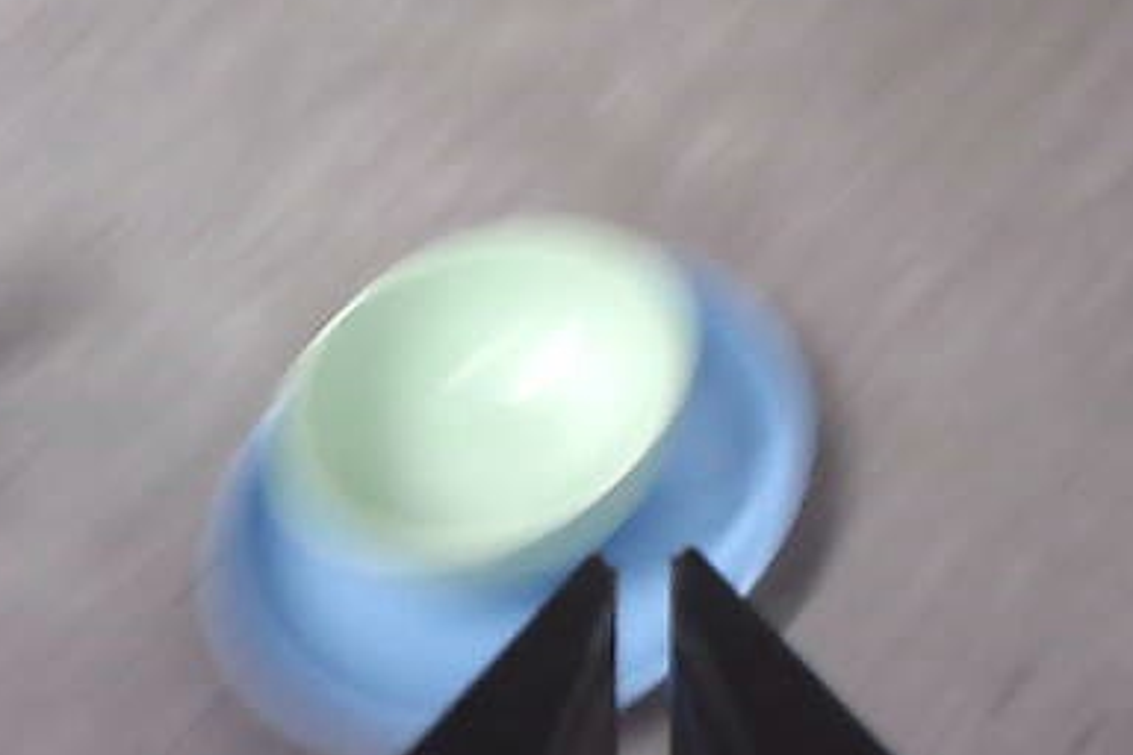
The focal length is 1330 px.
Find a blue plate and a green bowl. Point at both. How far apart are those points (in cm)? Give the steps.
Blue plate: at (349, 653), depth ≈ 43.5 cm
Green bowl: at (485, 402), depth ≈ 49.4 cm
Gap across the image ≈ 8.5 cm
Depth gap = 49.4 − 43.5 = 5.9 cm
Total distance = √(gap across the image² + depth gap²) = √(8.5² + 5.9²) = 10.3 cm
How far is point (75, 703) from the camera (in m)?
0.448
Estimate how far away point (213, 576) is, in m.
0.476
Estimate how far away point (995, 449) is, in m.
0.453
